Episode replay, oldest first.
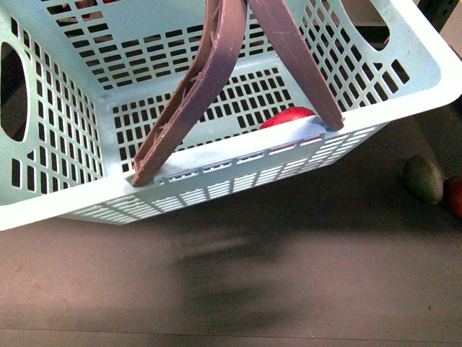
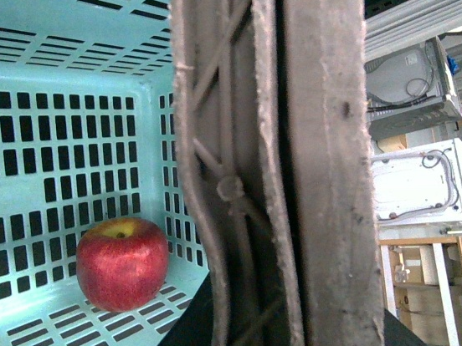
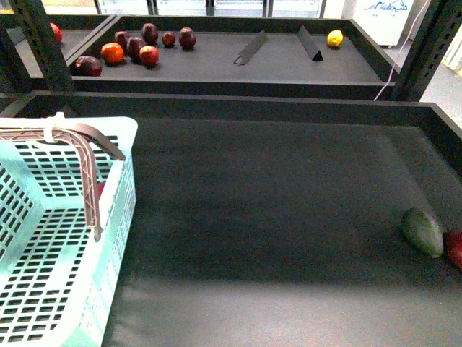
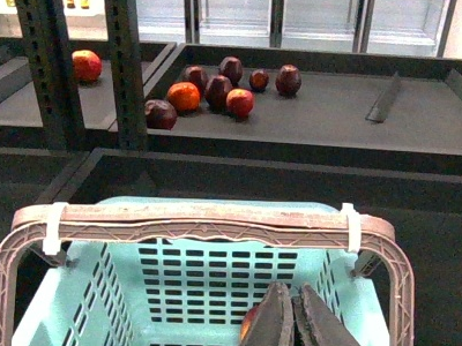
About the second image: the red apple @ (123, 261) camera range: 272 mm.
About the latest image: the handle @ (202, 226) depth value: 304 mm.
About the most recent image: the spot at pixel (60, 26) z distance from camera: 858 mm.
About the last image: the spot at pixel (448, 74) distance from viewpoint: 1543 mm.
